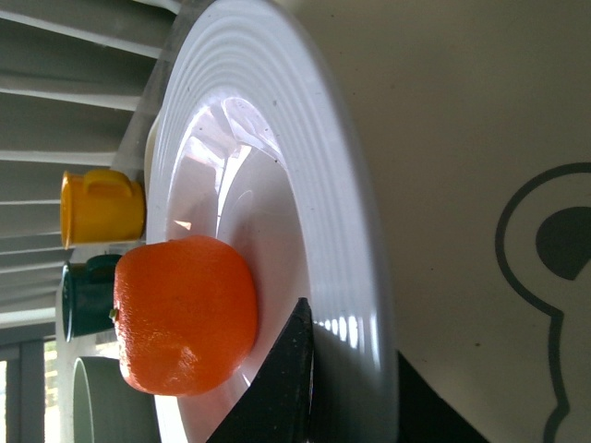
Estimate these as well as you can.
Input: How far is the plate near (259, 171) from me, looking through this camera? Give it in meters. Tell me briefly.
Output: The distance from the camera to the plate near (259, 171) is 0.160 m.
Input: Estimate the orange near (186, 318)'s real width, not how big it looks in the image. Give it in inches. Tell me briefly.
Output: For the orange near (186, 318), the width is 2.2 in.
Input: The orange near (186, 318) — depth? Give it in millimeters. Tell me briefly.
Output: Along the camera's viewing axis, the orange near (186, 318) is 141 mm out.
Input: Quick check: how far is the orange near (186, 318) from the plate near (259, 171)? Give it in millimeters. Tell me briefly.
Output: Measured point to point, the orange near (186, 318) and the plate near (259, 171) are 68 mm apart.
